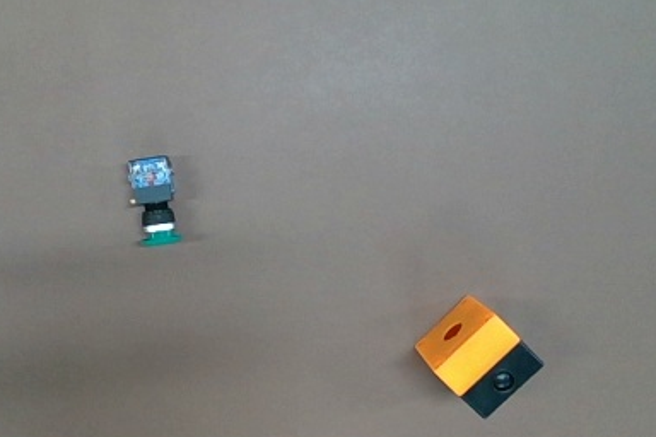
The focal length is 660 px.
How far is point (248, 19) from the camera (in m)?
0.58
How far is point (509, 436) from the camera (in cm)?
65.6
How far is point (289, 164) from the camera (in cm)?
60.3
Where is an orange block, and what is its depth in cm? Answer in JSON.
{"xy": [472, 338], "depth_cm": 56.0}
